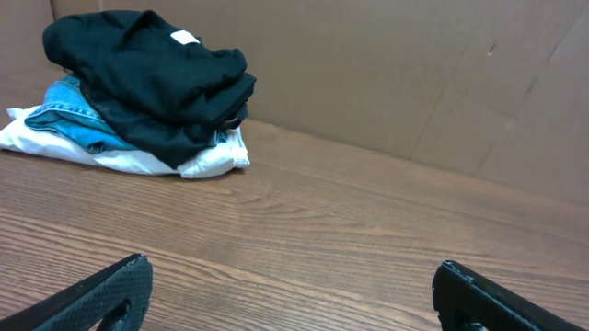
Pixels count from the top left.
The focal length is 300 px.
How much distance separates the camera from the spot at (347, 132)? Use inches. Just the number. 24.5
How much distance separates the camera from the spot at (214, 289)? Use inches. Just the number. 10.8
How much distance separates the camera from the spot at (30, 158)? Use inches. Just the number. 14.6
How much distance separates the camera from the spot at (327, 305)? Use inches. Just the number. 11.2
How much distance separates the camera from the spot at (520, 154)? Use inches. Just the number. 23.7
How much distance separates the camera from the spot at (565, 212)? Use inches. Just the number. 22.9
